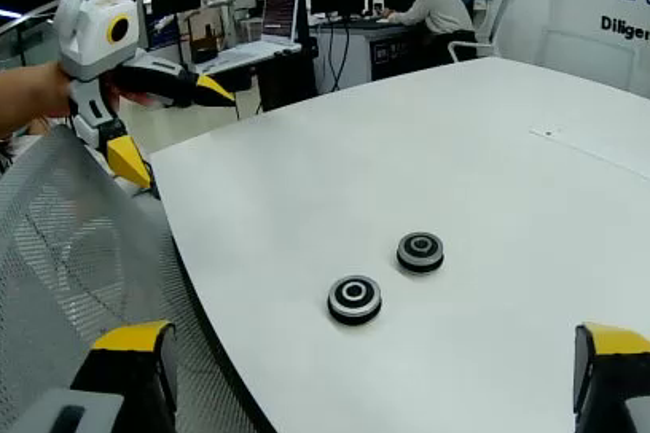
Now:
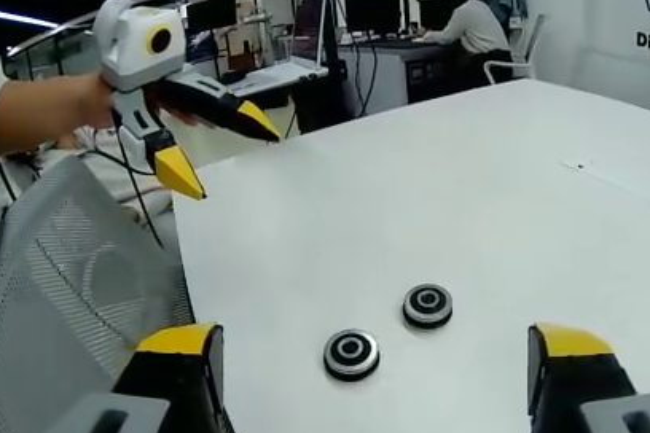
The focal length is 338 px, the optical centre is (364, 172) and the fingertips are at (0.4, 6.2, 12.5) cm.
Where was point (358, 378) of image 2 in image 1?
[362, 321]
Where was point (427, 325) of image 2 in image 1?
[421, 268]
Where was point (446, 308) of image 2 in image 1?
[438, 252]
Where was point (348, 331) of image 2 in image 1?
[351, 277]
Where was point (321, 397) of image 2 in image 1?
[328, 341]
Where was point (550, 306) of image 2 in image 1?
[538, 261]
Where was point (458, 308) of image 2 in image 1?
[448, 253]
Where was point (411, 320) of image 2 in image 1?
[406, 264]
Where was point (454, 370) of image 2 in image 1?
[452, 313]
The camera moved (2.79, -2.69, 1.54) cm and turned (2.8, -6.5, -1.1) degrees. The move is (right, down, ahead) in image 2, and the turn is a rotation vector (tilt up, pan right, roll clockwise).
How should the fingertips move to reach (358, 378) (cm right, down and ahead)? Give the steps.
In image 1: (362, 321)
Lens distortion: significant, but it mostly cancels in the depth
Without the rotation = (362, 321) rotated by (-2.8, 6.5, 1.1) degrees = (398, 342)
Shift in x = 398 − 358 = 40 px
Pixels from centre = 398 − 364 = 34 px
Depth = (focal length × move right − pixels from centre × move ahead) ÷ shift = (338 × 2.79 − 34 × 1.54) ÷ 40 = (943.02 − 52.36) ÷ 40 = 890.66 ÷ 40 = 22.3 cm
Right of the camera ≈ -0.5 cm
Down from the camera ≈ 15.7 cm
From the fingertips = (right, down, depth) − fingertips = (-0.5, 15.7, 22.3) − (0.4, 6.2, 12.5) = (-0.9, 9.5, 9.8) cm
Is that point where the fingertips would close? no
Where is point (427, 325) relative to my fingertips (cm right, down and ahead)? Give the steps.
In image 1: (421, 268)
Lens distortion: too large to triangulate
Depth ≈ 25.4 cm
Right of the camera ≈ 5.2 cm
Down from the camera ≈ 12.6 cm
From the fingertips = (right, down, depth) − fingertips = (5.2, 12.6, 25.4) − (0.4, 6.2, 12.5) = (4.8, 6.4, 12.9) cm
Is that point where the fingertips would close? no
